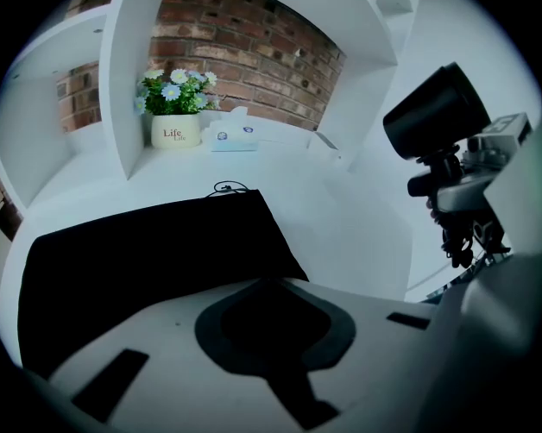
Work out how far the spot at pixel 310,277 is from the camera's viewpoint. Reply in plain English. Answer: Maybe 14.0 centimeters.
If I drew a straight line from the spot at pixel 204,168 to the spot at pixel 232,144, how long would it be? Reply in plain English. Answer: About 10.9 centimeters.
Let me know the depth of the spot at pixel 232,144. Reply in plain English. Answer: Approximately 27.9 centimeters.
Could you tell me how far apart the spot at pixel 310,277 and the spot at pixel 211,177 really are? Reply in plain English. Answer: 21.2 centimeters or so.
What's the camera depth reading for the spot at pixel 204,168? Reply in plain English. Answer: 21.6 centimeters from the camera.
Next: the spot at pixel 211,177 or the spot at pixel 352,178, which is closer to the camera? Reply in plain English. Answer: The spot at pixel 211,177 is closest.
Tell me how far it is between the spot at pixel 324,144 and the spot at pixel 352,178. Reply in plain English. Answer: Around 17.9 centimeters.
